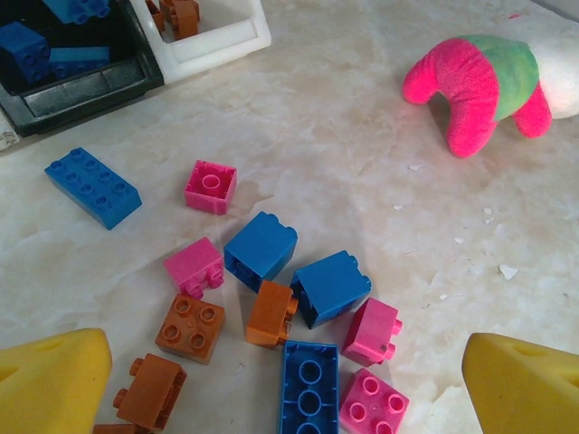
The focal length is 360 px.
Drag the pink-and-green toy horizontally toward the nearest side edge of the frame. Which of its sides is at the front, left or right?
right
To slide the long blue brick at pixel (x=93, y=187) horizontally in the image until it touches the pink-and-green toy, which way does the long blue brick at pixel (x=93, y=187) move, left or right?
right
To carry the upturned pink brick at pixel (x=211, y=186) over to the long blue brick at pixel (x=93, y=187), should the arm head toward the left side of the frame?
yes
